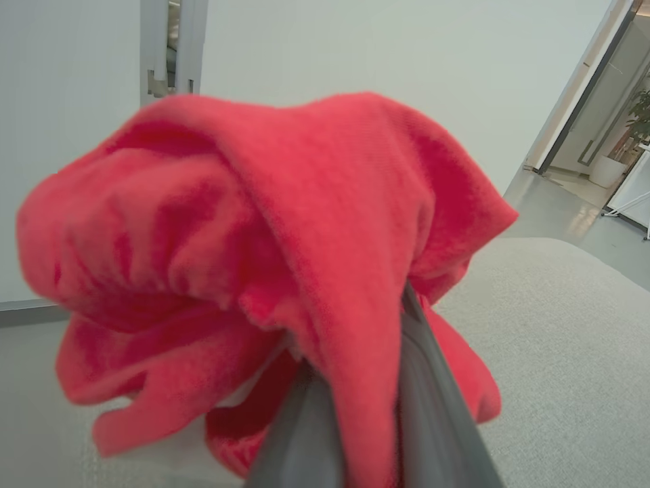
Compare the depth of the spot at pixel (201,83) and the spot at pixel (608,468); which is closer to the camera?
the spot at pixel (608,468)
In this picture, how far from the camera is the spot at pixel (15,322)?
0.659 m
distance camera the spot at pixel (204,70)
0.553 m
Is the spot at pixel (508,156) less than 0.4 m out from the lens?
no
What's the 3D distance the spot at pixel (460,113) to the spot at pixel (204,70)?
0.600 m
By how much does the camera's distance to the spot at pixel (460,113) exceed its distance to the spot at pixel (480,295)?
0.338 m
